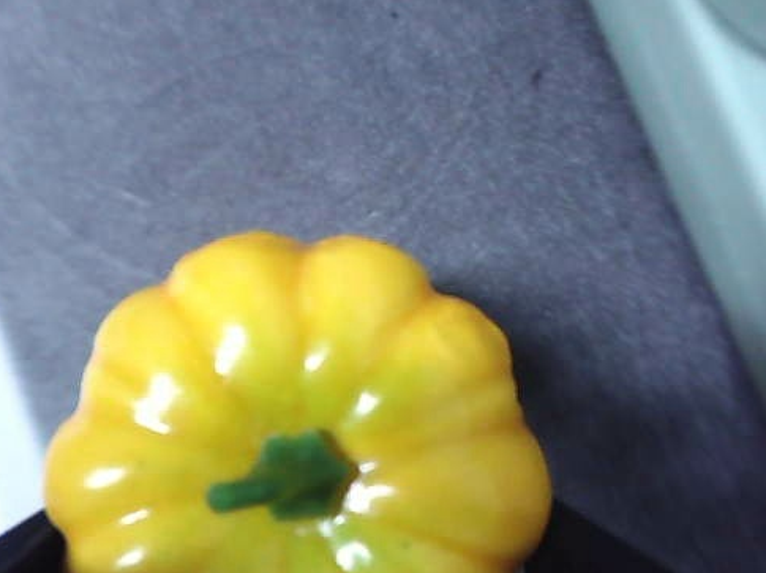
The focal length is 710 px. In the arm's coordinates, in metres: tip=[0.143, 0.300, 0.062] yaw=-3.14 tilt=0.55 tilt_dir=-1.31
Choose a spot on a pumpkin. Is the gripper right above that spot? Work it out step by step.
Pumpkin: at (296, 472)
Going straight down, the gripper lands at: (304, 515)
Error right in the picture ≈ 0.004 m
Error up in the picture ≈ 0.008 m
Picture right, in the arm's axes = (cos(yaw), sin(yaw)) = (cos(-3.14), sin(-3.14)) = (-1.000, -0.002)
Picture up, in the arm's axes = (-sin(yaw), cos(yaw)) = (0.002, -1.000)
Move = error right × picture right + error up × picture up = 0.004 × (-1.000, -0.002) + 0.008 × (0.002, -1.000) = (-0.004, -0.008) m
Goal = tip + move = (0.143, 0.300) + (-0.004, -0.008) = (0.139, 0.292) m
Length of the move = √((-0.004)² + (-0.008)²) = 0.009 m
Lined up (within 0.02 m)? 0.009 < 0.02, so yes
